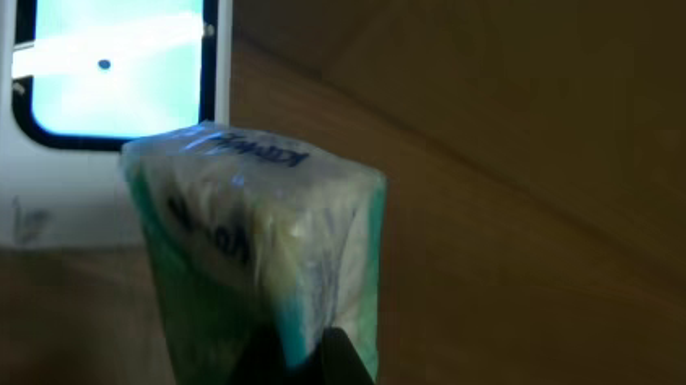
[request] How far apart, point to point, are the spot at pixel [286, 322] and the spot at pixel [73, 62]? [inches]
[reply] 6.2 in or so.
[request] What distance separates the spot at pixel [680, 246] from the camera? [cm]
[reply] About 43.3 cm.
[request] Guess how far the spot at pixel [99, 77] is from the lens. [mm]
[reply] Approximately 193 mm.
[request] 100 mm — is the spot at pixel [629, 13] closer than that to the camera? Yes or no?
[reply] No
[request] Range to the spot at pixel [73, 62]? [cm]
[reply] Roughly 18.8 cm.
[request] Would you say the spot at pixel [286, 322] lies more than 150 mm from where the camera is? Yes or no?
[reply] No
